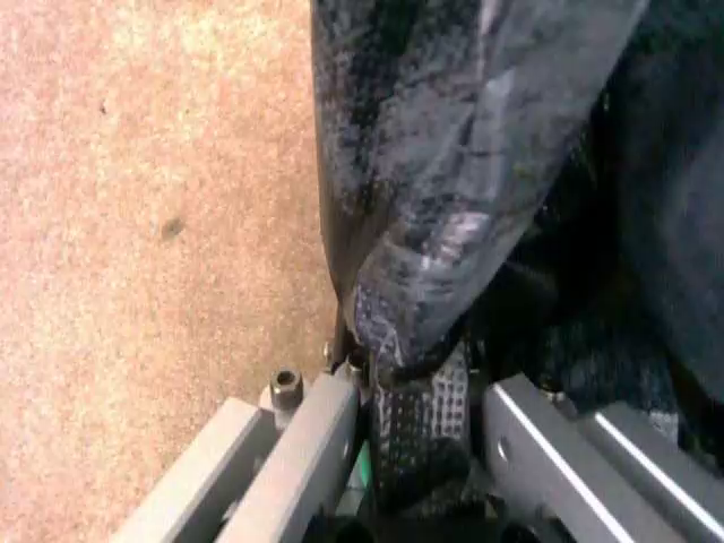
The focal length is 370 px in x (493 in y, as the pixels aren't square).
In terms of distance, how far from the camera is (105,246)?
0.305 meters

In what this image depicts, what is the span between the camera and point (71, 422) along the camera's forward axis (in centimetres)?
28.5

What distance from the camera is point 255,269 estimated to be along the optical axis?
0.325 meters

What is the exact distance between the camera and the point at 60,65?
314 millimetres

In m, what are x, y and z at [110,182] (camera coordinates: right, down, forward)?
(-0.215, -0.062, 0.311)

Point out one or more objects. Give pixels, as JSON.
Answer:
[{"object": "garbage bag", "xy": [475, 169]}]

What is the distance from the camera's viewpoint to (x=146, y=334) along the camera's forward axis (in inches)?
11.91

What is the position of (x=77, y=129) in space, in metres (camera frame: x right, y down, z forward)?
(-0.244, -0.096, 0.311)

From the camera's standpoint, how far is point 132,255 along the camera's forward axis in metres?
0.308

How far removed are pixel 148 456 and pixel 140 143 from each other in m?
0.201

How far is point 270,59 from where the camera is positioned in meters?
0.352

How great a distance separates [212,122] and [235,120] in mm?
21

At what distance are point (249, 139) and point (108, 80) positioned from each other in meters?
0.128

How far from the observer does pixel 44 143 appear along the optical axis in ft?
1.000

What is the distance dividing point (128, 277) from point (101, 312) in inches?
1.15
